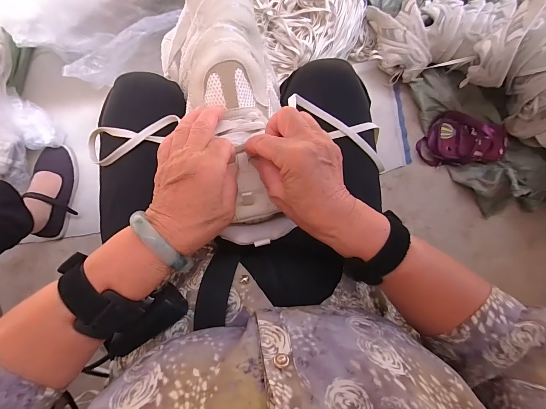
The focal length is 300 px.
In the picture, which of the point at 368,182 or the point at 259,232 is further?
the point at 368,182

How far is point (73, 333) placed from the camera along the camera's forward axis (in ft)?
0.70

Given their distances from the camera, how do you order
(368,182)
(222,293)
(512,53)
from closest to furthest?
(222,293), (368,182), (512,53)

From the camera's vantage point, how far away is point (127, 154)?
32.4 cm

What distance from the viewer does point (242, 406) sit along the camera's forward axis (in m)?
0.17

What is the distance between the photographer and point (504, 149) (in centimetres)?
86.2

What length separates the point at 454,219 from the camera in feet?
2.91

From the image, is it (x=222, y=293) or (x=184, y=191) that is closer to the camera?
(x=184, y=191)

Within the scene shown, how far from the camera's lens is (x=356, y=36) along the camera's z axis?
809 mm

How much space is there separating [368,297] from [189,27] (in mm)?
407

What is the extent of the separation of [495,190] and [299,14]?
71.6 centimetres

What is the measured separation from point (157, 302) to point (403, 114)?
0.85 meters

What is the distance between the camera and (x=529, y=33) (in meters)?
0.67

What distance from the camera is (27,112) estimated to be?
2.346ft

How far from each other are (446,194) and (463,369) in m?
0.75

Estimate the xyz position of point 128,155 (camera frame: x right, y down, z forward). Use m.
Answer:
(-0.158, -0.054, 0.324)

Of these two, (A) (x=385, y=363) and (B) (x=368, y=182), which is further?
(B) (x=368, y=182)

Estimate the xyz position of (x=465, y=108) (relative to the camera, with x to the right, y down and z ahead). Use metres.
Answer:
(0.611, -0.307, 0.939)

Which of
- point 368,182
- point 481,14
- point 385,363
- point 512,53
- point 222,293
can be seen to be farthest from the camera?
point 481,14

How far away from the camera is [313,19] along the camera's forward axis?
0.75 m

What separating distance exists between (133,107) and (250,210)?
0.21m

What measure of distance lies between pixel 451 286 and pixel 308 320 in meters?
0.13

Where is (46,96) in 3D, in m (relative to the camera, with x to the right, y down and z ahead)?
(-0.608, -0.291, 0.792)
